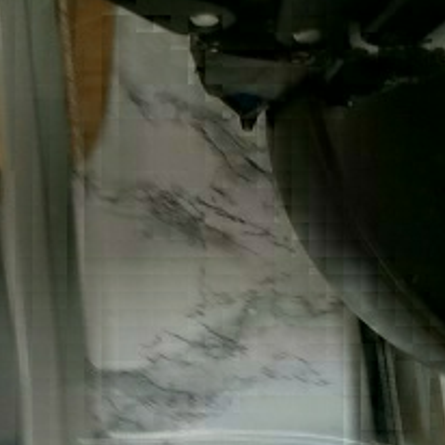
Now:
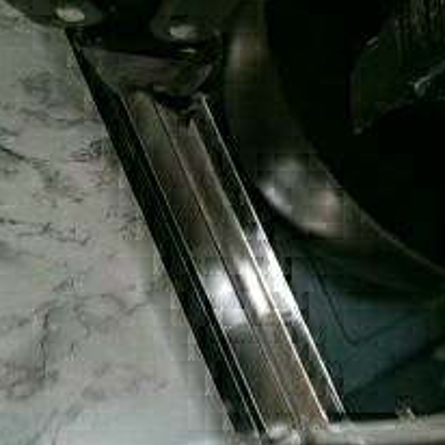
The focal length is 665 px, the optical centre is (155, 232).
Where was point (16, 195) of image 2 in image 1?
[250, 200]
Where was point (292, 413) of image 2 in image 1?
[429, 443]
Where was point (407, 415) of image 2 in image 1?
out of view
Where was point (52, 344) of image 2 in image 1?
[248, 324]
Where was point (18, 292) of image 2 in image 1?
[232, 278]
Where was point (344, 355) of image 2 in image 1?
out of view
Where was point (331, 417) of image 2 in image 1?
out of view
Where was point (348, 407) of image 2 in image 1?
out of view
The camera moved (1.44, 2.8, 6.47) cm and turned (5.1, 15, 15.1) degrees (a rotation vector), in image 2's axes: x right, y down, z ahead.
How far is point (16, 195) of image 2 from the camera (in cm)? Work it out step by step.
Same point in image 1: (250, 200)
Lens distortion: small
With the camera's turn undone = (250, 200) rotated by (-5.1, -15, -15.1) degrees = (73, 258)
Disparity in y = 258 - 195 = 63 px
Pixels from centre = 258 - 232 = 26 px
Depth = (focal length * move down - pixels from centre * move ahead) / disparity = (665 * 2.8 - 26 * 6.47) / 63 = (1862 - 168.22) / 63 = 1693.78 / 63 = 26.9 cm
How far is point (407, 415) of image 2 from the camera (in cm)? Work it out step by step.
Same point in image 1: out of view, so can't triangulate
Depth by eye ~ 20.7 cm
